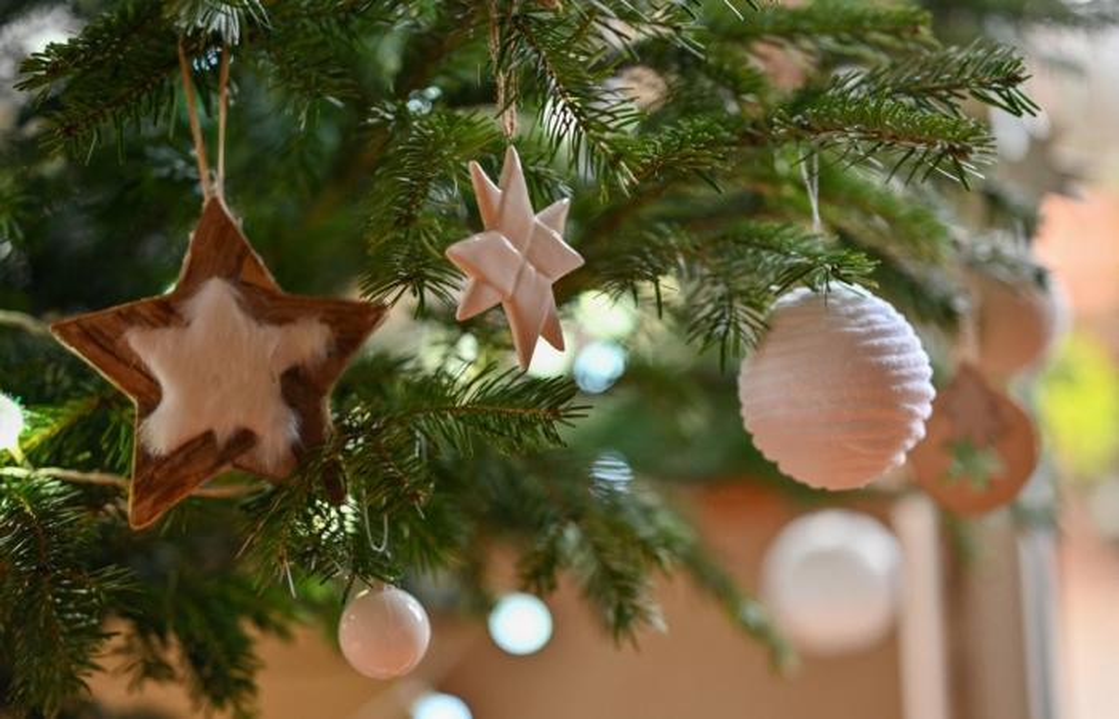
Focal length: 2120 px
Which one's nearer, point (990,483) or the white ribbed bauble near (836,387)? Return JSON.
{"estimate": "white ribbed bauble near (836,387)"}
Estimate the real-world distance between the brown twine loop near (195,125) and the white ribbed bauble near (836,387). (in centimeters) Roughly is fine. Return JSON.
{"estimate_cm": 23}
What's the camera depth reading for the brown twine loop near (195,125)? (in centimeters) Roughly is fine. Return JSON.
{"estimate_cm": 68}
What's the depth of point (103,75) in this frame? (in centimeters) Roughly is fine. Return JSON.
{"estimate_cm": 68}
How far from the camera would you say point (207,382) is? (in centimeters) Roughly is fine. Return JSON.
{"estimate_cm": 67}
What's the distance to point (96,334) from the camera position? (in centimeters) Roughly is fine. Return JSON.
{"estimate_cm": 67}
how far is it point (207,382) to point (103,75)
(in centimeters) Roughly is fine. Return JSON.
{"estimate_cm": 10}
